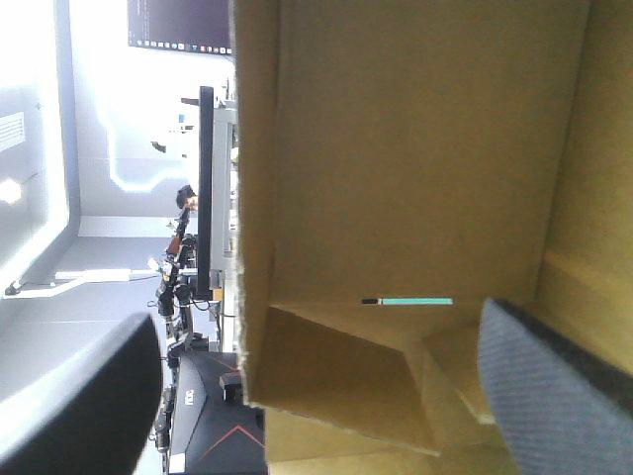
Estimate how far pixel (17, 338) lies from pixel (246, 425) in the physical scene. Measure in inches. Around 108.9 inches.
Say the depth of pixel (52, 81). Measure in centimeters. Depth: 438.4 centimeters.
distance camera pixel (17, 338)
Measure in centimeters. The camera is 356.3 centimeters from pixel (17, 338).
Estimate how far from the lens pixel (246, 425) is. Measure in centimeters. Estimated at 158.2 centimeters.
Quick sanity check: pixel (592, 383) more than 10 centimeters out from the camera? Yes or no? No.
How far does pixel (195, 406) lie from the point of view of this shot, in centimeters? The depth is 165.9 centimeters.
